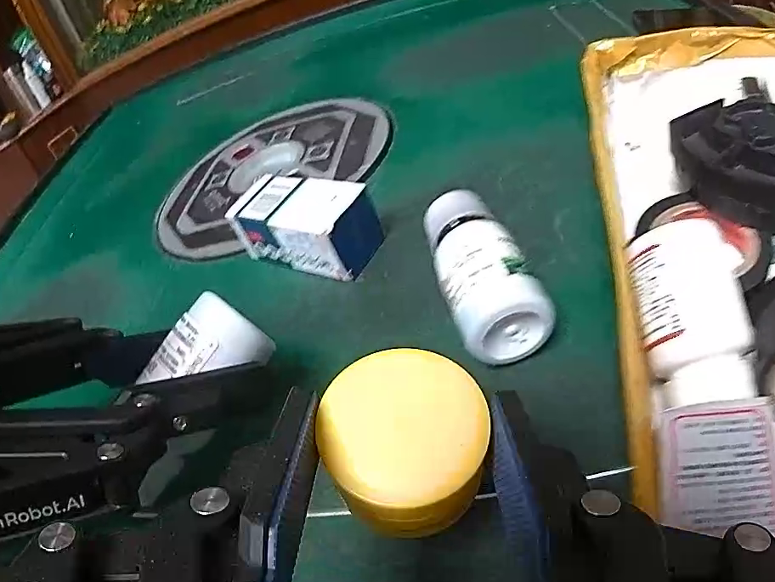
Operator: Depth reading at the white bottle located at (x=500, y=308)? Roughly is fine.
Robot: Close to 18 centimeters.
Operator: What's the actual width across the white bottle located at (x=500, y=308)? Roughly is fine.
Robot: roughly 3 centimeters
